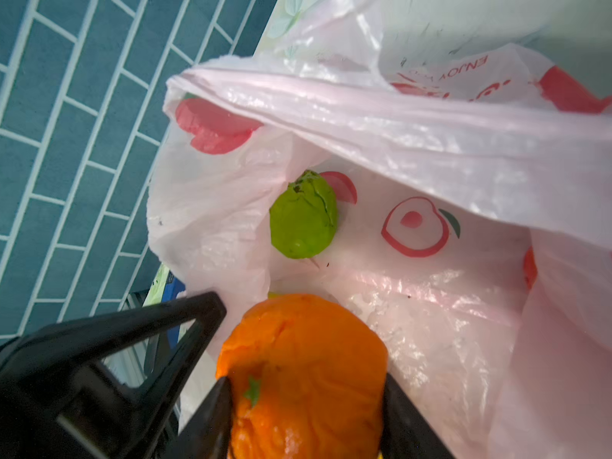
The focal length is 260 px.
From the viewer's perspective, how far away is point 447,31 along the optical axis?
0.233m

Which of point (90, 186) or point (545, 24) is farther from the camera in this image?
point (90, 186)

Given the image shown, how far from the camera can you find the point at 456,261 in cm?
18.9

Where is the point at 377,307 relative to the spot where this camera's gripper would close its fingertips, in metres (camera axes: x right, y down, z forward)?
(0.062, 0.007, 0.121)

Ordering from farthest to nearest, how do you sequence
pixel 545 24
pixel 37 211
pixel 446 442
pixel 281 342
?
pixel 37 211
pixel 545 24
pixel 446 442
pixel 281 342

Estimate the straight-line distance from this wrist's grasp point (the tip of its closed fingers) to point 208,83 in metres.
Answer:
0.115

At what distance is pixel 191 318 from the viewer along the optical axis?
0.117 metres

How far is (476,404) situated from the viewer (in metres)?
0.165

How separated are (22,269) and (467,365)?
1.760 feet

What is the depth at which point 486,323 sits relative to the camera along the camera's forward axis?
0.172m

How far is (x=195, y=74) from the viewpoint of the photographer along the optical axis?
0.353ft

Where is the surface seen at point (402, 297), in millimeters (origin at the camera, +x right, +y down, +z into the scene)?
(76, 51, 204)

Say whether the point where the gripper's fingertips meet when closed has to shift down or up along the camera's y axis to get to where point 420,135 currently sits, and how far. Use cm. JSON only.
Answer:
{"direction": "up", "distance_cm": 7.7}

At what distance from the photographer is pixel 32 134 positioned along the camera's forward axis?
12.14 inches

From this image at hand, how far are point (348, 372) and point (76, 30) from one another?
0.443 meters

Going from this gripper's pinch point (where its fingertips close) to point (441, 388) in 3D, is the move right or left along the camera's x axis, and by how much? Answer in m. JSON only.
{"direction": "right", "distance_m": 0.097}

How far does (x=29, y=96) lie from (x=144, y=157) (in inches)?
5.16

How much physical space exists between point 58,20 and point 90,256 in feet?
0.953

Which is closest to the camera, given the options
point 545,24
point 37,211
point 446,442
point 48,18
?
point 446,442

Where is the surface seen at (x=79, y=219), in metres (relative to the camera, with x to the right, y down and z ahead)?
(-0.335, -0.013, 0.374)

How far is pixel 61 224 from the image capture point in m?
0.362

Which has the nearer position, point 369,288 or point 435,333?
point 435,333

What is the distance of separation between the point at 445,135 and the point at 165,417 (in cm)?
14.0

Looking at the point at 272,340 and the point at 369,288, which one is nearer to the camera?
the point at 272,340

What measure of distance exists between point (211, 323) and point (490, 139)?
0.134 metres

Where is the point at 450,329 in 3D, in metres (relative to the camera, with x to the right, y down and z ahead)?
(0.102, 0.067, 0.183)

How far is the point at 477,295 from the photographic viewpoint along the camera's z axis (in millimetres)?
178
